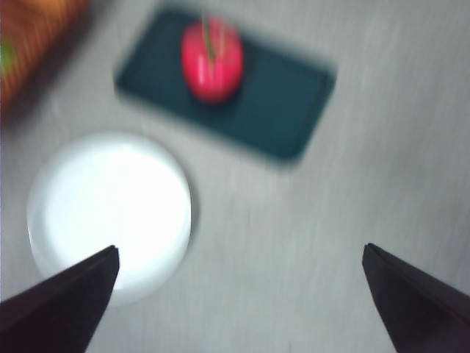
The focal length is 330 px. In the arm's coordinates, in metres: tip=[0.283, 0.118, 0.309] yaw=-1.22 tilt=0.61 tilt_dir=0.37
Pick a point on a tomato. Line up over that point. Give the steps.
Tomato: pixel (213, 59)
Where the gripper would land: (242, 257)
Gap right in the picture ≈ -0.034 m
Gap up in the picture ≈ 0.213 m
Picture right, in the arm's axes = (cos(yaw), sin(yaw)) = (cos(-1.22), sin(-1.22)) = (0.344, -0.939)
Picture up, in the arm's axes = (-sin(yaw), cos(yaw)) = (0.939, 0.344)
Move = gap right × picture right + gap up × picture up = -0.034 × (0.344, -0.939) + 0.213 × (0.939, 0.344) = (0.188, 0.105) m
Target = tip + move = (0.283, 0.118) + (0.188, 0.105) = (0.471, 0.223) m
Distance to move = √(0.188² + 0.105²) = 0.215 m
Lined up before the move (within 0.02 m)? 0.215 ≥ 0.02, so no
